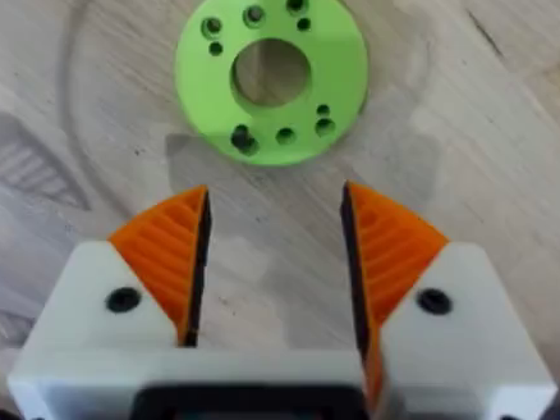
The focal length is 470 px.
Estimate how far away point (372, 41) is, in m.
0.225
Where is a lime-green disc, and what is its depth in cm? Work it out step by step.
Position in the image: (269, 136)
Endpoints: (175, 69), (367, 69)
Size in pixels = 367 - 175 = 192 px
Physical size ≈ 8.7 cm
Depth = focal length * physical size / size in pixels = 470 * 8.7 / 192 = 21.3 cm
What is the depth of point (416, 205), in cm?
26.6
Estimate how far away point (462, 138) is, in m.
0.247
